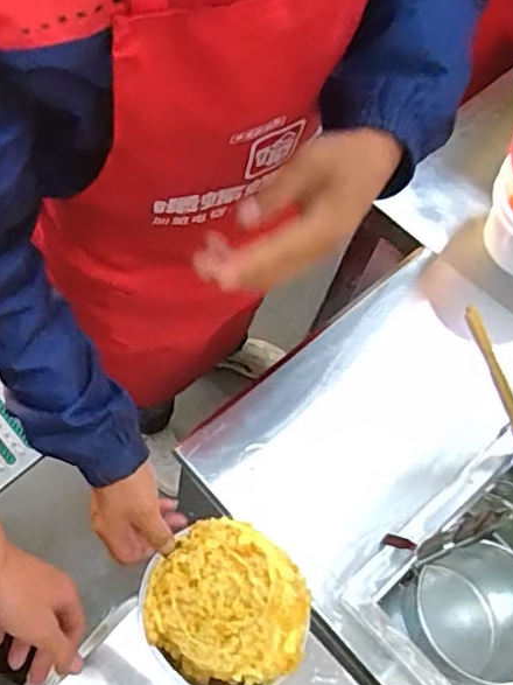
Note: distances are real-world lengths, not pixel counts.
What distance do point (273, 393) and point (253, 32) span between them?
0.424 meters

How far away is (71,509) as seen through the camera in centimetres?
139.3

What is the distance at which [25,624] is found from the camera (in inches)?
19.26

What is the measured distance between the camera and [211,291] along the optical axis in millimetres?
708

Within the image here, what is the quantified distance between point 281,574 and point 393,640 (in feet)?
0.517

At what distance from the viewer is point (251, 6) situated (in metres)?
0.385

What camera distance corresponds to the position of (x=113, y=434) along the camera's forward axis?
55.8 cm

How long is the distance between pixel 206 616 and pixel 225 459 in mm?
195

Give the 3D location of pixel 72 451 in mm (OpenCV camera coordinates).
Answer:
(-164, 95, 548)

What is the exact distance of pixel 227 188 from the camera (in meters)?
0.538

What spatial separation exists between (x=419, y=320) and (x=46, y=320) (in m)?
0.519

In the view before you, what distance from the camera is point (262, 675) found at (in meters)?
0.539

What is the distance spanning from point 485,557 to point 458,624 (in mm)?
105

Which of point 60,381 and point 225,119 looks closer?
point 225,119

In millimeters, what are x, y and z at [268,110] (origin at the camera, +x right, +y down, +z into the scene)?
(3, -164, 472)

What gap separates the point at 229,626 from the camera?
1.843 feet

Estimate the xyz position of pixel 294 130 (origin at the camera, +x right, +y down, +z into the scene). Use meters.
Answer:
(0.023, -0.162, 0.512)

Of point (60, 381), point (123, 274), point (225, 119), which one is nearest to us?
point (225, 119)

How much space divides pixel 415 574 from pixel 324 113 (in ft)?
1.548

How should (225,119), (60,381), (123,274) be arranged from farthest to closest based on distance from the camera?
(123,274) → (60,381) → (225,119)

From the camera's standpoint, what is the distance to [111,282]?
659 mm
